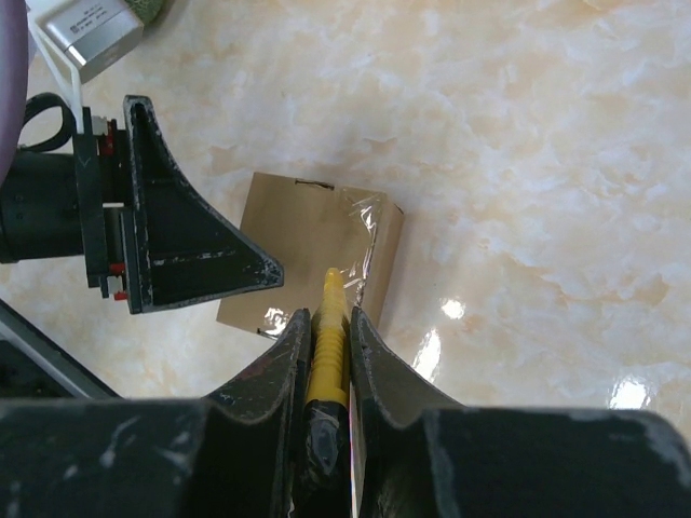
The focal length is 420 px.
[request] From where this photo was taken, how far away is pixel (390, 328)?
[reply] ~0.32m
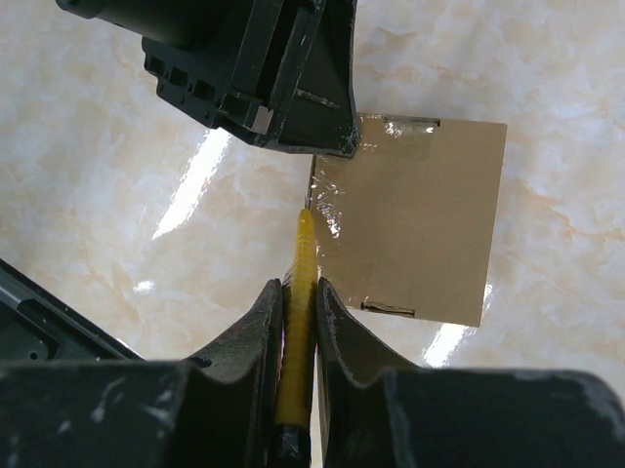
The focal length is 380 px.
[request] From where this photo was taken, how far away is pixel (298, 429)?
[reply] ~0.09m
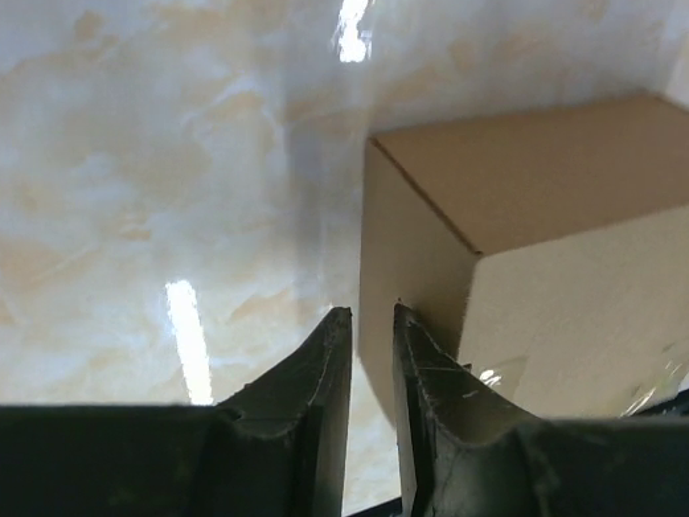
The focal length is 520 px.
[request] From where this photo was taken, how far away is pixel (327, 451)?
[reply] ~0.08m
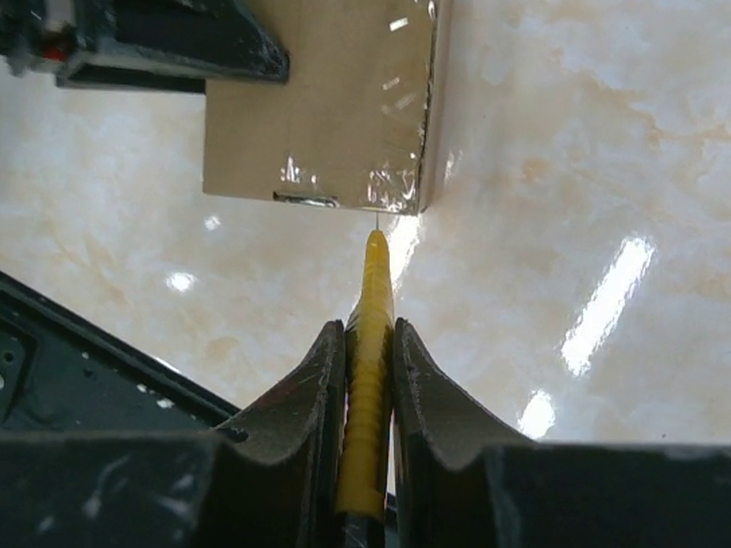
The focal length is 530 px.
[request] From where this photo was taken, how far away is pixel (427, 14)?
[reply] ~0.21m
